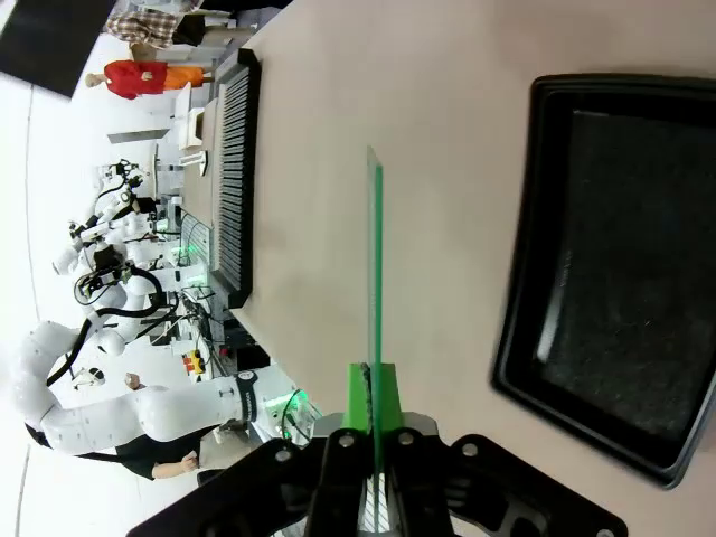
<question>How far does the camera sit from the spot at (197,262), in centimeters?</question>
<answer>The spot at (197,262) sits about 216.1 centimeters away.</answer>
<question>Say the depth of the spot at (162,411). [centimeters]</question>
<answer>It's about 79.5 centimeters away.</answer>
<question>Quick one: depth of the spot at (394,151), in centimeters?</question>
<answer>The camera is 36.1 centimeters from the spot at (394,151).</answer>
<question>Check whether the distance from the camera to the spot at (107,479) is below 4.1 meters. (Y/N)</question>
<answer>Y</answer>
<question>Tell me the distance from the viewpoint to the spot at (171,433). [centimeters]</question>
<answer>Depth: 80.3 centimeters.</answer>
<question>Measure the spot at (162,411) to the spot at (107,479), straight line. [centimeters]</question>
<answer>My estimate is 310.9 centimeters.</answer>
